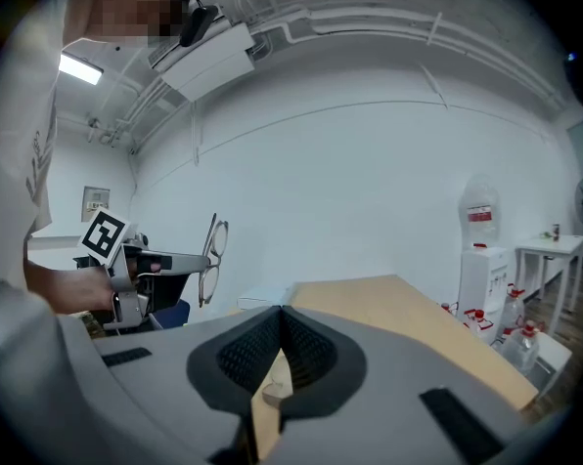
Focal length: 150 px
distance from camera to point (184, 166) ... 1.439 m
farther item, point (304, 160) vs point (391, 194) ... point (304, 160)
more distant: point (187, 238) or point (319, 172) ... point (187, 238)
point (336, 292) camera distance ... 0.798 m
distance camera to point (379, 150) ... 0.937 m
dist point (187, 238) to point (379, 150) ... 1.972 m
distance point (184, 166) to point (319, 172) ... 1.575 m
